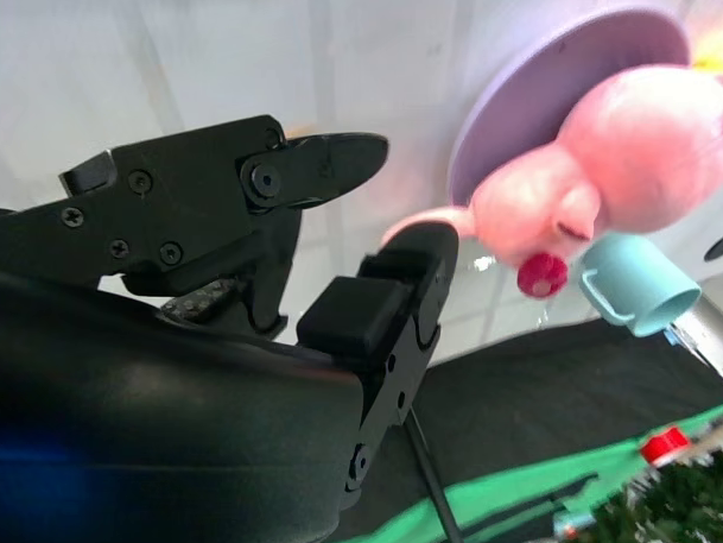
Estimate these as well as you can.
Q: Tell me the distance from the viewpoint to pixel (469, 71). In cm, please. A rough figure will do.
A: 31cm
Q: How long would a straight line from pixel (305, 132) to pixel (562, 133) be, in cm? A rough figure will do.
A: 18cm
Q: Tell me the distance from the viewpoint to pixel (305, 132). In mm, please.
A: 294mm
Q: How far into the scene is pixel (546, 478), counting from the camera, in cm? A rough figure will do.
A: 81cm
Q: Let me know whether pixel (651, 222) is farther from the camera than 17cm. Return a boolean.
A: True
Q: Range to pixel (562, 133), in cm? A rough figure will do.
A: 32cm
